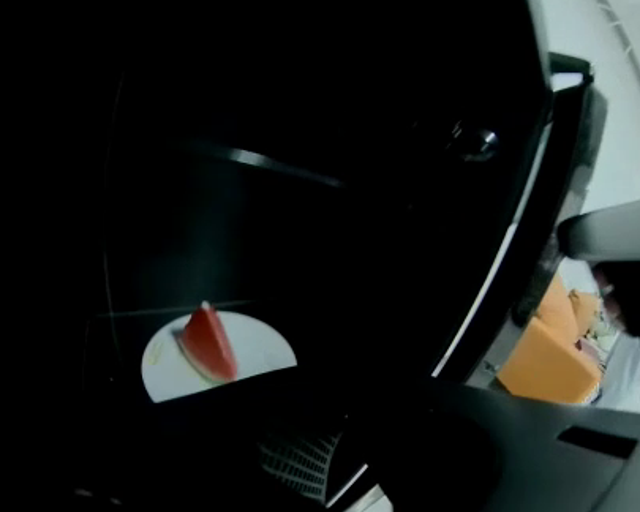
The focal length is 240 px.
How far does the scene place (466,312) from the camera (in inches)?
8.39

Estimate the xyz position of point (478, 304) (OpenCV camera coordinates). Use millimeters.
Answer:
(155, 50, 205)

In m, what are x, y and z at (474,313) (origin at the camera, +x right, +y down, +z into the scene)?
(0.153, 0.060, 0.208)

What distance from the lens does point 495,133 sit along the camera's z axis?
162 millimetres

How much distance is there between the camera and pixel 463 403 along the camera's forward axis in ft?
0.206

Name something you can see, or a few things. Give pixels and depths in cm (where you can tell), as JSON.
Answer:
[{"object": "white plate", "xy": [247, 357]}, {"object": "red watermelon slice", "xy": [207, 342], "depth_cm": 20.2}]

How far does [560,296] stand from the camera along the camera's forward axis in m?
0.992

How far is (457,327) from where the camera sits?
0.221 m

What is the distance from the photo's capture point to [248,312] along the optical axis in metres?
0.339

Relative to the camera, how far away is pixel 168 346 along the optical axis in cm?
22.5

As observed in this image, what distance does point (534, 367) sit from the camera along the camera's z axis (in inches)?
35.53
